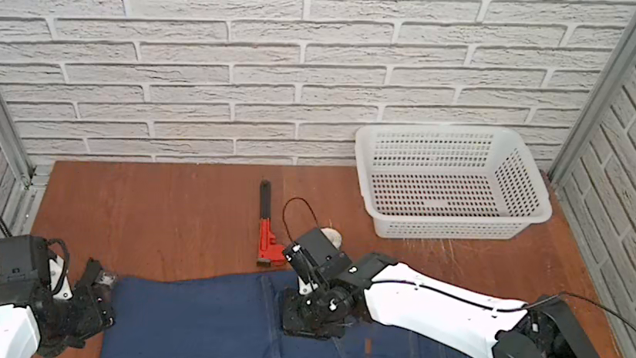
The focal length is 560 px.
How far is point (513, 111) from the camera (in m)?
1.171
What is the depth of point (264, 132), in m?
1.207
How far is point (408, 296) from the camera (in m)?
0.621
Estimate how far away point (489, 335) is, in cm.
53.6
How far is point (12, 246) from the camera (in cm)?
68.8
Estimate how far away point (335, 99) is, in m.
1.146
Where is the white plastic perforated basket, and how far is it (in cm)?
(477, 181), 124.1 cm
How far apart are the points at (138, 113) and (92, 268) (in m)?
0.339
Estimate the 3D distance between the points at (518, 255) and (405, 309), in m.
0.603
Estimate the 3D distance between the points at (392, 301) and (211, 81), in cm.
65.4
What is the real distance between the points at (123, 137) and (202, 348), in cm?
52.1
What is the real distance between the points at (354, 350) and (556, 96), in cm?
67.6
